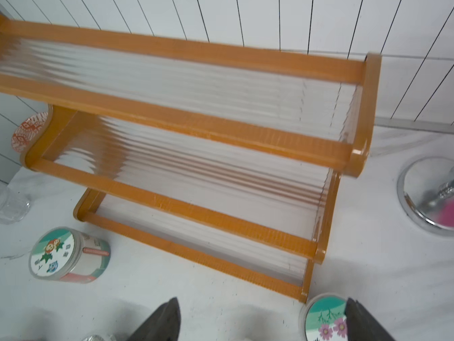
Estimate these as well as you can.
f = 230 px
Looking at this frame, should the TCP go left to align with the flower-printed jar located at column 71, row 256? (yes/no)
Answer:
Yes.
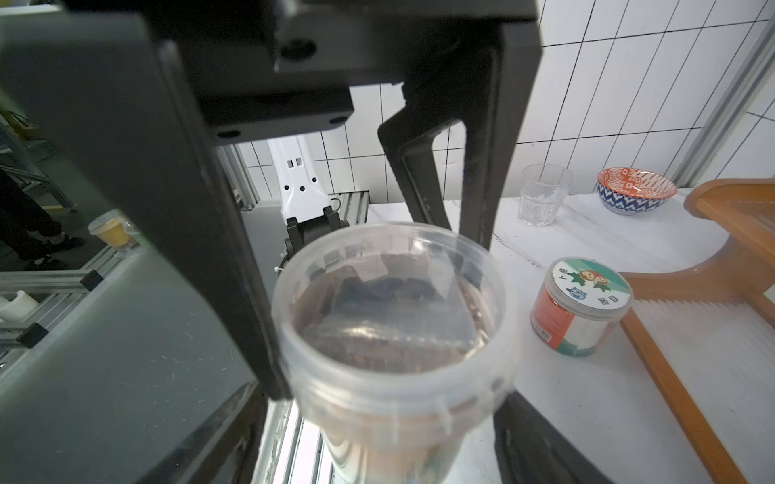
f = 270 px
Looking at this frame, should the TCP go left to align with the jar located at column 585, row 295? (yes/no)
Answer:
No.
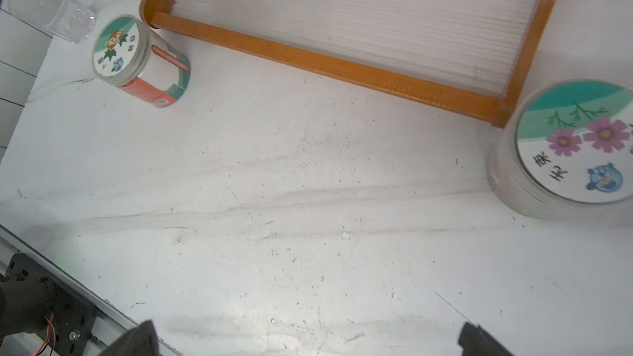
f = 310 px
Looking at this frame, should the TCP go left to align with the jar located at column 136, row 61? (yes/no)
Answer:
Yes.
